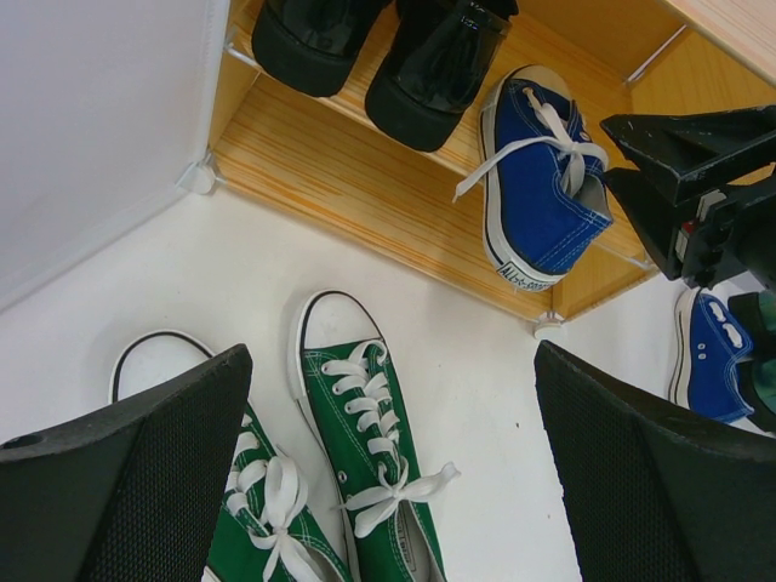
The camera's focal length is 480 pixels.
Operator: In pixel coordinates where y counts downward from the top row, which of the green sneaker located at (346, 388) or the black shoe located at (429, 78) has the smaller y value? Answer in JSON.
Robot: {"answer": "the black shoe"}
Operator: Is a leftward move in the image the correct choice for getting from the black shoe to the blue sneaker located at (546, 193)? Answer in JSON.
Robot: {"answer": "no"}
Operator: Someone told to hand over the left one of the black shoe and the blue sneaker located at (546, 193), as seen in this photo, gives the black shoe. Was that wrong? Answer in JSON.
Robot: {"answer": "no"}
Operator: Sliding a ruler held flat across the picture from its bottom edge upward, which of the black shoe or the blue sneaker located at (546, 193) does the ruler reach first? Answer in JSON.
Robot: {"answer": "the blue sneaker"}
